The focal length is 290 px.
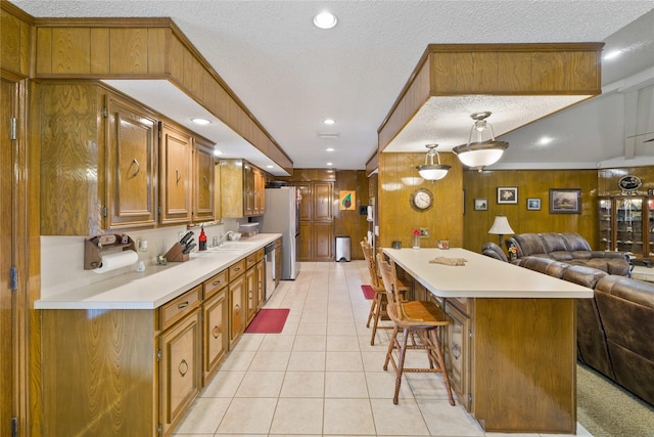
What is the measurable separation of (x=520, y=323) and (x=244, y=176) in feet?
12.1

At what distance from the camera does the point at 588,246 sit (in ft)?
19.3

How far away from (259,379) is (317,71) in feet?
8.17

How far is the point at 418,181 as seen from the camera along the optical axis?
405 centimetres

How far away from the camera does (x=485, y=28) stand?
1.72 metres

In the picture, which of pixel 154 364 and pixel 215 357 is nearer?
pixel 154 364

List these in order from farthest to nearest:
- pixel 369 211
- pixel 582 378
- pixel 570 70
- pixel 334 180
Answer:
pixel 334 180
pixel 369 211
pixel 582 378
pixel 570 70

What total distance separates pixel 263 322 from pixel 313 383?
144 cm

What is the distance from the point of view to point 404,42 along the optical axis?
6.09ft

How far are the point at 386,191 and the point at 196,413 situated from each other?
3.17m

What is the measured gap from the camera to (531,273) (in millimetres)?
2314

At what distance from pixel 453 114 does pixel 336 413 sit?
241cm

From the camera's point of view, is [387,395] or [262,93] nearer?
[387,395]

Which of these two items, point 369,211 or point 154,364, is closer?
point 154,364

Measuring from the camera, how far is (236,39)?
5.98 feet

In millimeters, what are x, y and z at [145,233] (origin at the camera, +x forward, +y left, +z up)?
(2588, 1593, -135)

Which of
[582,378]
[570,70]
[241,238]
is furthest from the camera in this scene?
[241,238]

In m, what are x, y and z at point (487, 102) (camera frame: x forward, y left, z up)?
(2.17, -1.19, 0.85)

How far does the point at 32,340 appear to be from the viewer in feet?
5.21

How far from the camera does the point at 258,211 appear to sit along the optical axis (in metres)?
5.12

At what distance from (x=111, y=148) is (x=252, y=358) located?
6.85 ft

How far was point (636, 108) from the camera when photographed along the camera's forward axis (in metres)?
5.43

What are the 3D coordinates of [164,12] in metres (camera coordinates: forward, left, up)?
(1.57, 0.87, 1.09)
